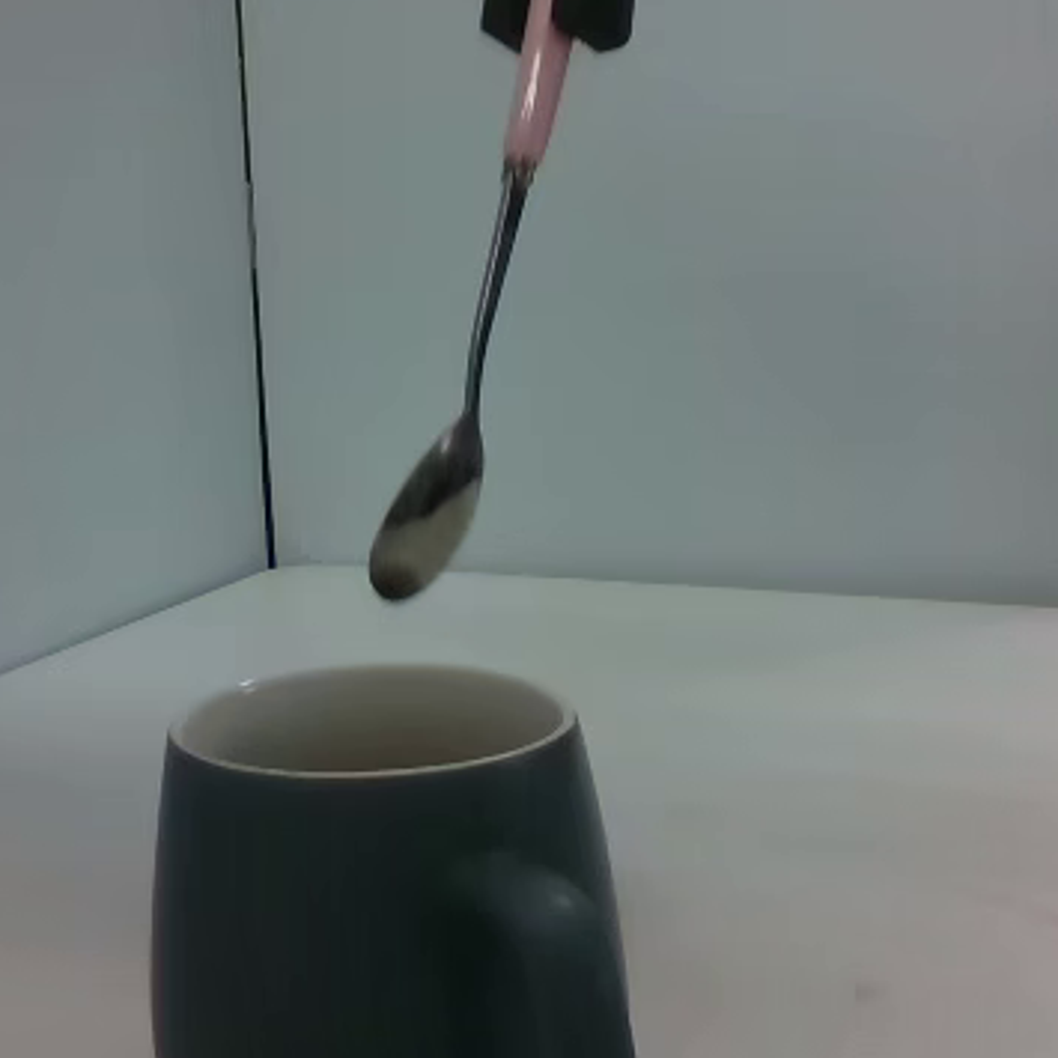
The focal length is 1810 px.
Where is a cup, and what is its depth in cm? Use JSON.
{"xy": [385, 925], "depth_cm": 29.5}
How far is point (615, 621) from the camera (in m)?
0.791
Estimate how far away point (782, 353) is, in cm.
81.7
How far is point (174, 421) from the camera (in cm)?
88.8
